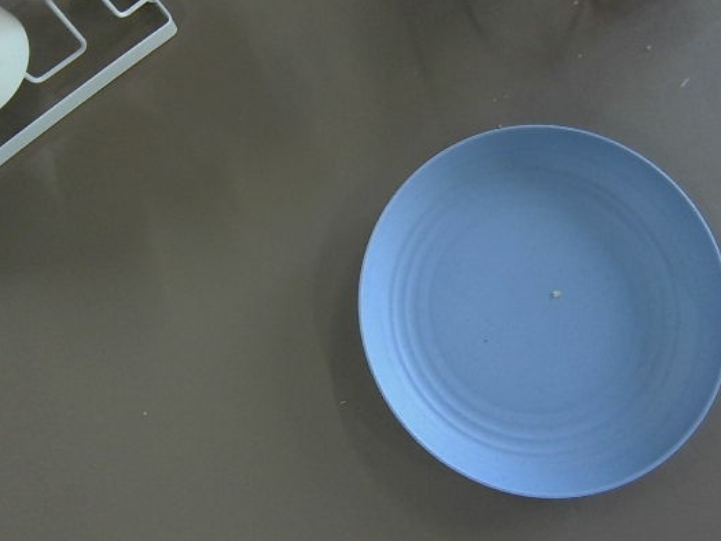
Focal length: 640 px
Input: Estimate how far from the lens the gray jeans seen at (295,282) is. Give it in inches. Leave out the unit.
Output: No gray jeans in this image
Input: How far away from the viewer does the spot at pixel (643,418) sit, in inches? Leave out the unit.
Output: 15.2
Input: Under 11 inches from the camera, the spot at pixel (234,459)?
Output: No
